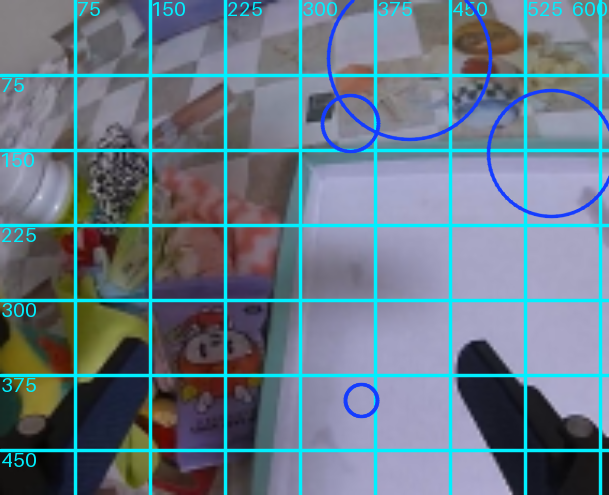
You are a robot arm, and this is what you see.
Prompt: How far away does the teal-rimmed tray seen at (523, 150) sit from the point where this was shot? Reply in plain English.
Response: Around 19.1 cm.

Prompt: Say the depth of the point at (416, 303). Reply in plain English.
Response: I'd estimate 20.9 cm.

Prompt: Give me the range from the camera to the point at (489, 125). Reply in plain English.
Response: It's about 22.5 cm away.

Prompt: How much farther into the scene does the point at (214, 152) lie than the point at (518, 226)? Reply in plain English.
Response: Around 9.7 cm deeper.

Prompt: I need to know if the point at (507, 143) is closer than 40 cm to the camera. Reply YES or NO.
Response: YES.

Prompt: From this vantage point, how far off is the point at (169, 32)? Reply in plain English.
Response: It's 37.1 cm away.

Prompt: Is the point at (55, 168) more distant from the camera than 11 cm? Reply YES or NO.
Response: YES.

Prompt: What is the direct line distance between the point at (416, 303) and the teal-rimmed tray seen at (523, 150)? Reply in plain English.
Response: Close to 10.3 cm.

